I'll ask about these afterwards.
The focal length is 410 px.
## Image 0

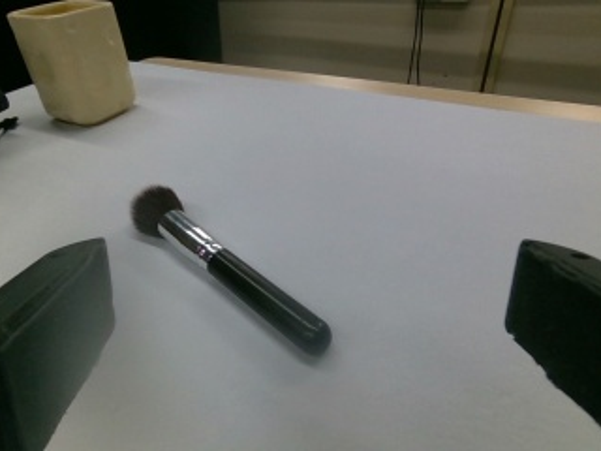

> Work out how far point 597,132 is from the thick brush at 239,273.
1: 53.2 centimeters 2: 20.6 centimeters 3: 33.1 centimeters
3
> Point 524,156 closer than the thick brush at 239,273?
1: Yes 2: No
2
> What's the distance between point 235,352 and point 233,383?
1.6 centimeters
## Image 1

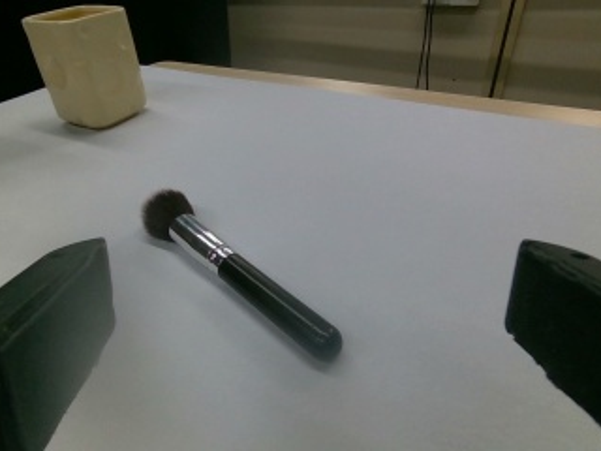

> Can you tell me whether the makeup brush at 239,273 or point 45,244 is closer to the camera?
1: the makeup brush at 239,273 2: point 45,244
1
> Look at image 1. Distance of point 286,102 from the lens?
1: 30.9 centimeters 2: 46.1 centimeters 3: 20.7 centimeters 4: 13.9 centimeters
2
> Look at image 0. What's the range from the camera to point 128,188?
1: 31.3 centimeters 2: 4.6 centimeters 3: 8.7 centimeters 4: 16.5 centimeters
1
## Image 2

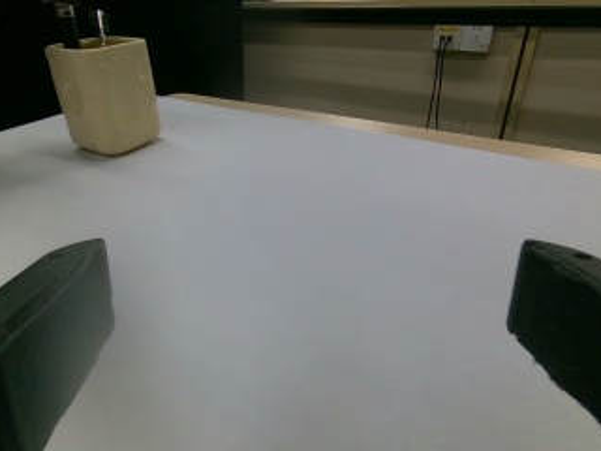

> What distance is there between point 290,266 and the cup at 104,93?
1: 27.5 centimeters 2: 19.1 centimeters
1
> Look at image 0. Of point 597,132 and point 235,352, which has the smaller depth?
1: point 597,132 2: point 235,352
2
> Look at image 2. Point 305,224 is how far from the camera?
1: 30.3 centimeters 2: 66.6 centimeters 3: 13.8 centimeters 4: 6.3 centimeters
1
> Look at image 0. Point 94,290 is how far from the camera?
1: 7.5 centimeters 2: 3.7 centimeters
1
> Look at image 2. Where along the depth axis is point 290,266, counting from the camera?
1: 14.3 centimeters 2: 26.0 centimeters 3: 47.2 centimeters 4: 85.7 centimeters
2
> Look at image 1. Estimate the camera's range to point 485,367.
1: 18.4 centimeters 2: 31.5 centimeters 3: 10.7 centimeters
1
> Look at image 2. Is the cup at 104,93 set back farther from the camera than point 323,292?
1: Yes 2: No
1
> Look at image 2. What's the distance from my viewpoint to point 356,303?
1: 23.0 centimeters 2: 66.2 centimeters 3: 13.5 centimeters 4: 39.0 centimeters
1
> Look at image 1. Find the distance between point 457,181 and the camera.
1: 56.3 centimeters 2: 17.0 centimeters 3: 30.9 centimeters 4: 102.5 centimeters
3
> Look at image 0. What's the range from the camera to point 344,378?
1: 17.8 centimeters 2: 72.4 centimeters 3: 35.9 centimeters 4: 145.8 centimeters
1
